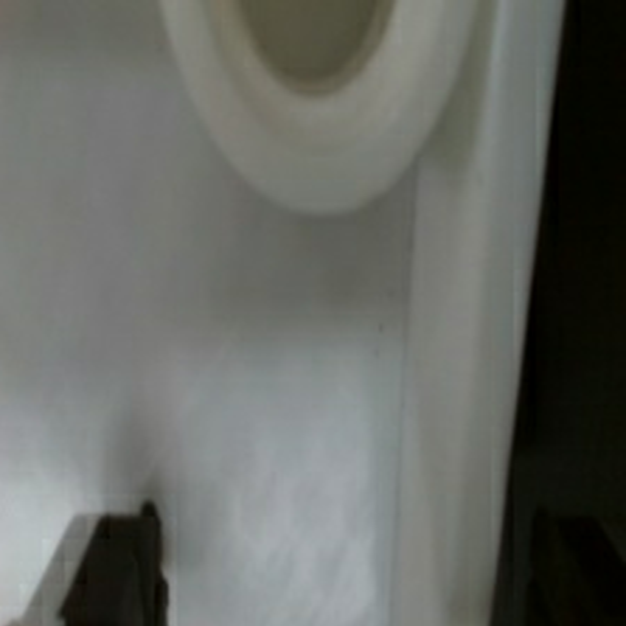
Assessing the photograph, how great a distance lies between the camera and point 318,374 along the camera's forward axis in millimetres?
86

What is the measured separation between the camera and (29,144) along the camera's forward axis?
0.243ft

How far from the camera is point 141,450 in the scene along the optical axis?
8.7cm

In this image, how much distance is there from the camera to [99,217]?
77mm

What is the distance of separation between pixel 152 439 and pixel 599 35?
0.091 m

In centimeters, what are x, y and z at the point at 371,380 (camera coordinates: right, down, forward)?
(1.2, 0.7, 8.7)

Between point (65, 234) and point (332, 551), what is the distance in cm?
6.2

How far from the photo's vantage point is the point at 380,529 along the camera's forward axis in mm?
94

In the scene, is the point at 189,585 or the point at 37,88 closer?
the point at 37,88

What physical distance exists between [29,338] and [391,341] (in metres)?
0.067

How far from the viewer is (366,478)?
0.299 ft

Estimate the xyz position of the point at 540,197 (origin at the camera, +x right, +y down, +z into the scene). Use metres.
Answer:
(0.042, -0.012, 0.081)

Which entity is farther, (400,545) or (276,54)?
(400,545)

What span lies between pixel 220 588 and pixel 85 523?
0.028 metres

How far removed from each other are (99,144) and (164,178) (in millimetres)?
11

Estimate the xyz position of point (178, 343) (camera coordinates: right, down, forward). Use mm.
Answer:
(-25, 3, 83)

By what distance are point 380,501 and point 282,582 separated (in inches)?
0.93

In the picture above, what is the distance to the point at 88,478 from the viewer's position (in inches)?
3.45

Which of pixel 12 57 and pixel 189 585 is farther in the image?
pixel 189 585

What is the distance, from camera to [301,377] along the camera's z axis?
0.281ft

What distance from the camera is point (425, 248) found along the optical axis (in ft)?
0.268
